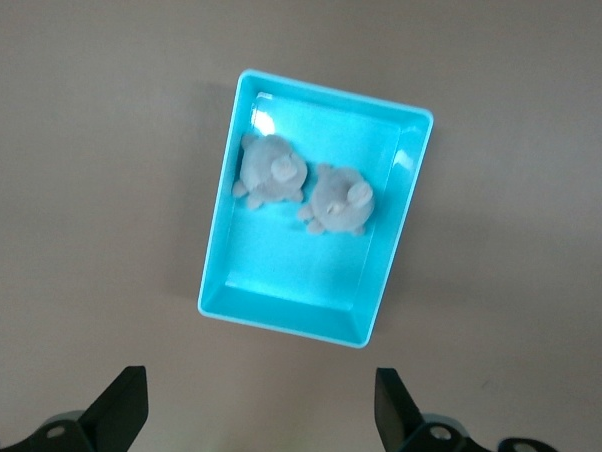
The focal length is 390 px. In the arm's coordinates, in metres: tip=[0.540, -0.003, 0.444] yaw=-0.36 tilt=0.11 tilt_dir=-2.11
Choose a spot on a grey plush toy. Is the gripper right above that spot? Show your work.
Grey plush toy: pixel (274, 170)
Going straight down, the gripper lands at: (283, 228)
Offset right in the image ≈ -0.008 m
Offset up in the image ≈ 0.090 m
Image right, in the arm's axes = (cos(yaw), sin(yaw)) = (cos(-0.36), sin(-0.36)) = (0.936, -0.352)
Image up, in the arm's axes = (-sin(yaw), cos(yaw)) = (0.352, 0.936)
Move = offset right · image right + offset up · image up = -0.008 · (0.936, -0.352) + 0.090 · (0.352, 0.936) = (0.024, 0.087) m
Target = tip + move = (0.540, -0.003) + (0.024, 0.087) = (0.564, 0.084) m
Length of the move = √(0.024² + 0.087²) = 0.090 m
Lined up (within 0.02 m)? 0.090 ≥ 0.02, so no
